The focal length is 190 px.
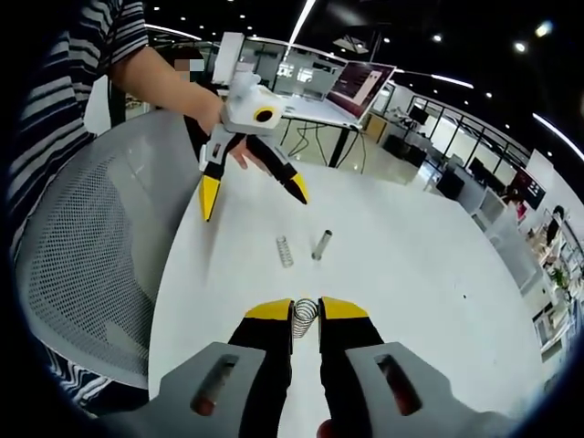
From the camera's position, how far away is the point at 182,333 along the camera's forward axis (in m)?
0.158

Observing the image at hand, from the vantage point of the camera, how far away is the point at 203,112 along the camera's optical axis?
0.232 metres

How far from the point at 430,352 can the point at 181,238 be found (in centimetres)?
43.5

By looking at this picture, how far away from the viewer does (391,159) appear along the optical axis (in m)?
4.181

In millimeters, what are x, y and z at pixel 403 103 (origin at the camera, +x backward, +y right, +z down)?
(-4490, 3157, -3405)

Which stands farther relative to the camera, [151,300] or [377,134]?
[377,134]

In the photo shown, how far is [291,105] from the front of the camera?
1.865 feet

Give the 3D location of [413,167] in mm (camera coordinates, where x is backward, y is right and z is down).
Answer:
(-4368, 3034, -1293)

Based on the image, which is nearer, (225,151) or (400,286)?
(225,151)

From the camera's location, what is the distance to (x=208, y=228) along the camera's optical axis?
0.288 m

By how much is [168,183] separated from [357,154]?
366.8 cm

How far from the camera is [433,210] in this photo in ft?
2.005

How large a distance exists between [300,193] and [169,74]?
293mm

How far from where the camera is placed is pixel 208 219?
0.627ft

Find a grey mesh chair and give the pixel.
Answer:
(83,265)

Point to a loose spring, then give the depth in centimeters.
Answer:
[284,251], 29.4 centimeters

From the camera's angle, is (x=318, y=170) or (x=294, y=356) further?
(x=318, y=170)

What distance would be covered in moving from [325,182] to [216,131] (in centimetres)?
34.0

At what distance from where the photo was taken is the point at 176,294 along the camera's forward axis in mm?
192
